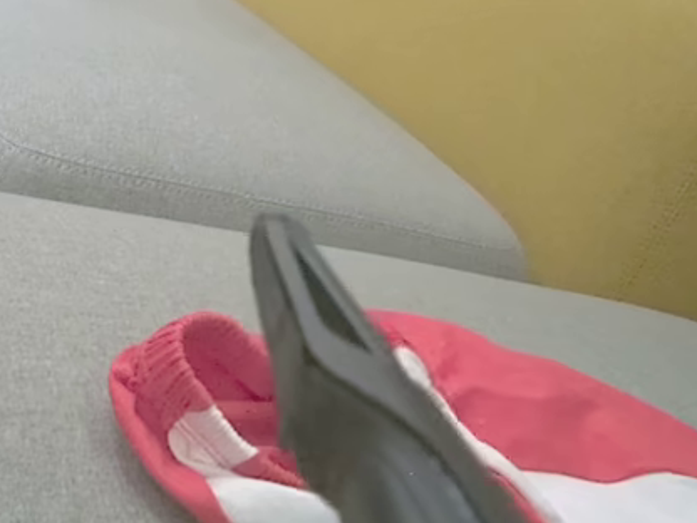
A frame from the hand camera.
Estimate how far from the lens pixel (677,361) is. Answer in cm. Approximately 59.5 centimeters.
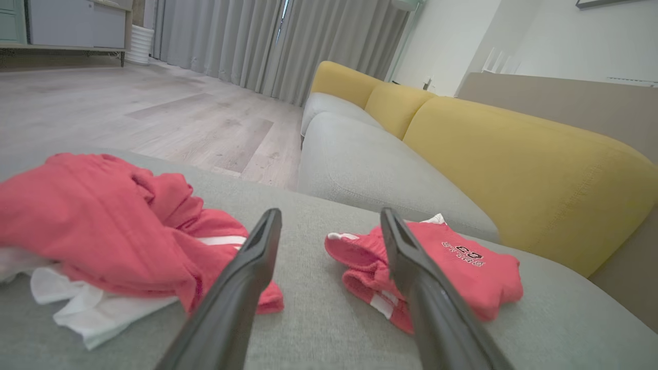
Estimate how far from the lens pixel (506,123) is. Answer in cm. Approximately 89.4 centimeters.
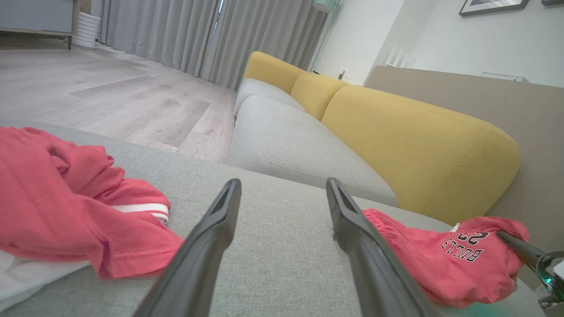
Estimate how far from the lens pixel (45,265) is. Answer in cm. Approximately 13.0 centimeters.
